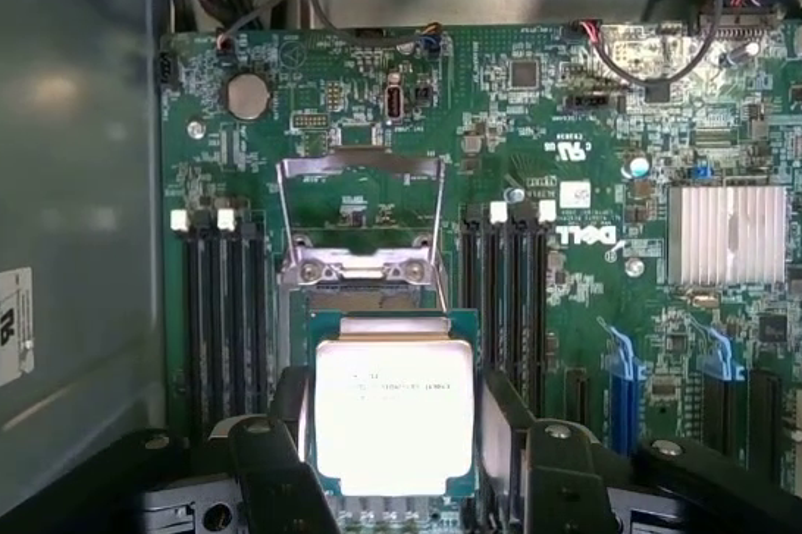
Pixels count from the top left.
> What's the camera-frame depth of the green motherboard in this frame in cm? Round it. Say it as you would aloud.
Twenty-five centimetres
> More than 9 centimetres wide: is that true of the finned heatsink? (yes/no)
No
